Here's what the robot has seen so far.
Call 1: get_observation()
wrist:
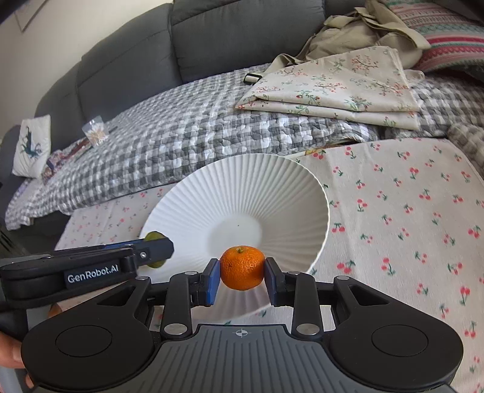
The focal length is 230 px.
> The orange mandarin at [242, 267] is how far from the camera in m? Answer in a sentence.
Its depth is about 0.13 metres.
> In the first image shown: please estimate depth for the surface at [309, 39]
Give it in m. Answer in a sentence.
The camera is 0.53 metres from the surface at [309, 39].
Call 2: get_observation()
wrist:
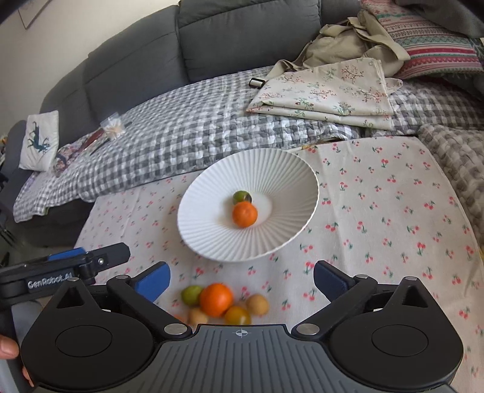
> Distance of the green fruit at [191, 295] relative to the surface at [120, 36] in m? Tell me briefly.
Around 1.22 metres, point to point.
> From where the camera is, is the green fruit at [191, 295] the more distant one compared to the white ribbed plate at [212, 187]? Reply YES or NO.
NO
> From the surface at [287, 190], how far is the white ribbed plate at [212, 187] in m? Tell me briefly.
~0.13 metres
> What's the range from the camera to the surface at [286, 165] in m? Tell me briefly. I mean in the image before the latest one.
Maybe 0.26 metres.
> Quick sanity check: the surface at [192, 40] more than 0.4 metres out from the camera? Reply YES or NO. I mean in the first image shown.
YES
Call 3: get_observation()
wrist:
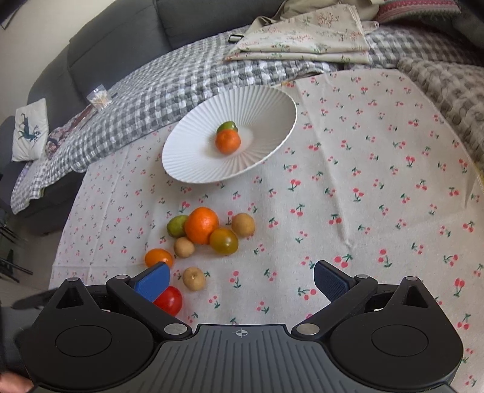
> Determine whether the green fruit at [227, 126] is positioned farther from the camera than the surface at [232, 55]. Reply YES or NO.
NO
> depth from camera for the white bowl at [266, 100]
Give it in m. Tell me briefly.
0.33 metres.
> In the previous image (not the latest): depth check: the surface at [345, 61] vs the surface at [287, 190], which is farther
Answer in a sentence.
The farther one is the surface at [345, 61].
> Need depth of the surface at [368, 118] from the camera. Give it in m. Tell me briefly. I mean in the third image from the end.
Roughly 0.28 metres from the viewpoint.
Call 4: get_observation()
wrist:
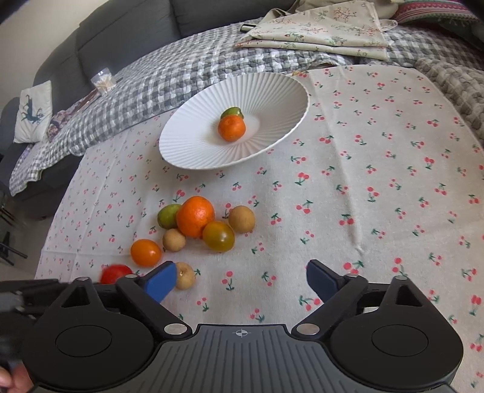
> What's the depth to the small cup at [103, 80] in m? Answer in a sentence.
The camera is 0.55 metres from the small cup at [103, 80].
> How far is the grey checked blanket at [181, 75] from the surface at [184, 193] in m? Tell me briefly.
0.29 metres
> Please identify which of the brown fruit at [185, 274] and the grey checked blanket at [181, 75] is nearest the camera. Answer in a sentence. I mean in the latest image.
The brown fruit is in front.
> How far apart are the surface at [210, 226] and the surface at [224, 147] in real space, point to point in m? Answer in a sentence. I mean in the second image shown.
My estimate is 0.19 metres.
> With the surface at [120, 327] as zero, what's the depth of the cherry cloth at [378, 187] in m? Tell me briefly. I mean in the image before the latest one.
Looks like 0.17 metres.
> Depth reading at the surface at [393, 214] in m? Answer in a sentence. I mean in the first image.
I'd say 0.21 metres.
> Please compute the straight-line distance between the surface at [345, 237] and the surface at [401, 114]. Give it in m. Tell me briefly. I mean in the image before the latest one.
Just about 0.21 metres.
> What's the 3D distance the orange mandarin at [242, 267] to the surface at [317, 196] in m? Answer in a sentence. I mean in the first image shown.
It comes to 0.12 metres.
